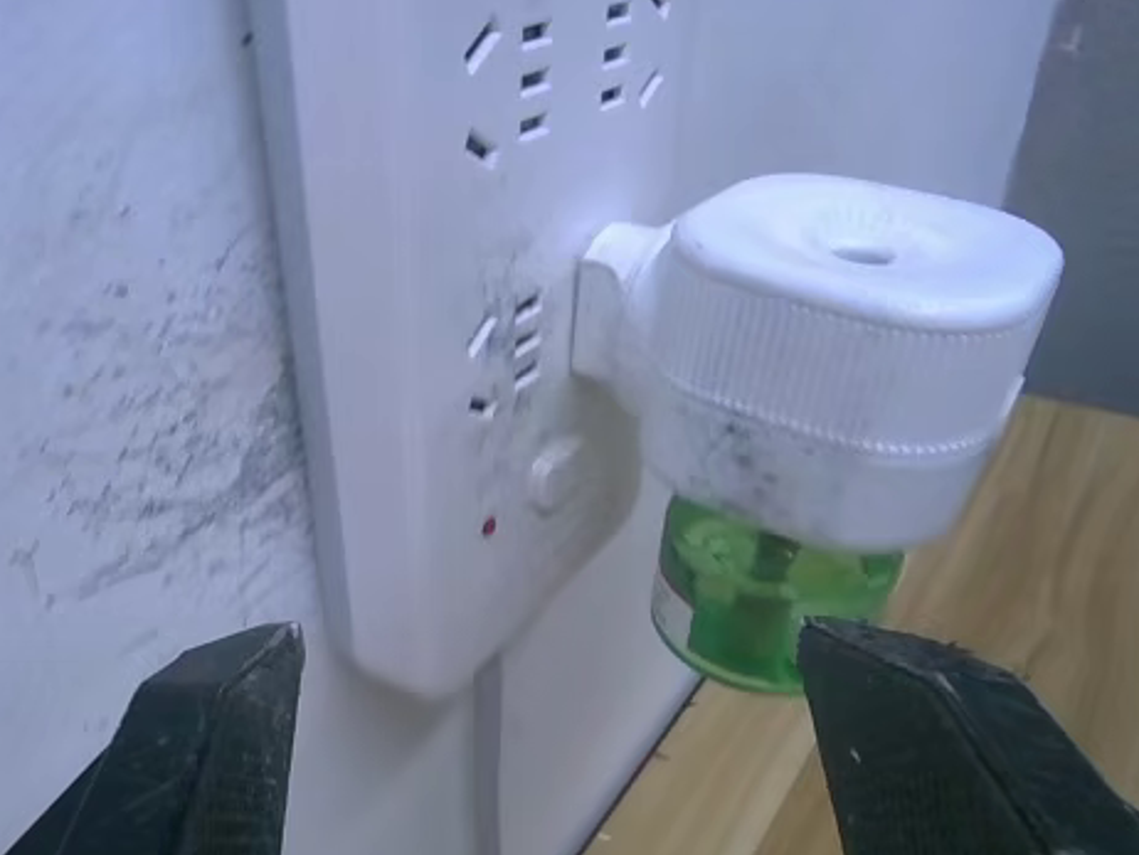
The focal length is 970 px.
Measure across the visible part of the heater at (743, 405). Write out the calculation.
Actual size ~ 6.7 cm
Opposite edges: (573, 346), (974, 486)
Apparent size = sqrt((974 - 573)**2 + (486 - 346)**2) = 425 px
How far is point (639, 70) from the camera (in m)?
0.16
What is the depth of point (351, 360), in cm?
14.0
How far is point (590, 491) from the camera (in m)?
0.19
